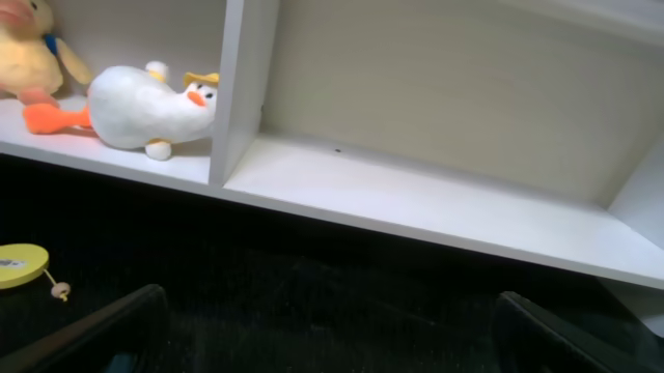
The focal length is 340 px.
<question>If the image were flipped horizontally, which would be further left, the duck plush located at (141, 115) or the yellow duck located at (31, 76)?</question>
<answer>the duck plush</answer>
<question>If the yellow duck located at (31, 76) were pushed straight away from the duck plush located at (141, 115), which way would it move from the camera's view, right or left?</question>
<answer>left</answer>
